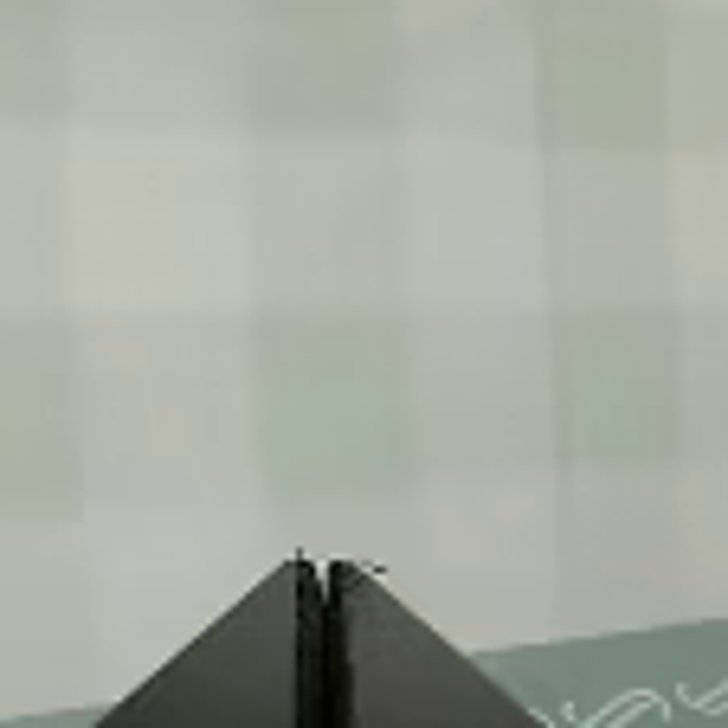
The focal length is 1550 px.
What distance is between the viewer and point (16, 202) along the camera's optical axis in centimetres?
30.7

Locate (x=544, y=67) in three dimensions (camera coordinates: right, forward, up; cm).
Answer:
(4.3, 36.7, 7.0)

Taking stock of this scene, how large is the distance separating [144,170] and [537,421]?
0.110 metres

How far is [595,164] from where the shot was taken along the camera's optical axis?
37.3 centimetres

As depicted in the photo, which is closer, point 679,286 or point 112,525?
point 112,525

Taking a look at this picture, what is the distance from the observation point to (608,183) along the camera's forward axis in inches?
14.76

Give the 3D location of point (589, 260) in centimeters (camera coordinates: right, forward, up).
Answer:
(5.4, 37.1, 2.5)

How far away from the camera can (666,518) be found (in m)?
0.379

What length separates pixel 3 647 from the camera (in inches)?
11.86

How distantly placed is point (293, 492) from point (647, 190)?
4.72 inches

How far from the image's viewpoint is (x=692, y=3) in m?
0.389

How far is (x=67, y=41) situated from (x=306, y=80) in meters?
0.054

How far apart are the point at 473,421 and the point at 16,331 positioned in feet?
0.353

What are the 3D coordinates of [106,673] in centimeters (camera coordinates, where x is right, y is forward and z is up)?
(-5.2, 31.1, -6.2)

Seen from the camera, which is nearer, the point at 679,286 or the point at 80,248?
the point at 80,248

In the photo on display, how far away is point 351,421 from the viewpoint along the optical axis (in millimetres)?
339

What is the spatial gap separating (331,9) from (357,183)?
3.9cm

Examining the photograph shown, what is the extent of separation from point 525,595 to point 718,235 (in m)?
0.105

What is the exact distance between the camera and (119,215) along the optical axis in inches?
12.46

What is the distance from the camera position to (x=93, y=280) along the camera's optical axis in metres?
0.313
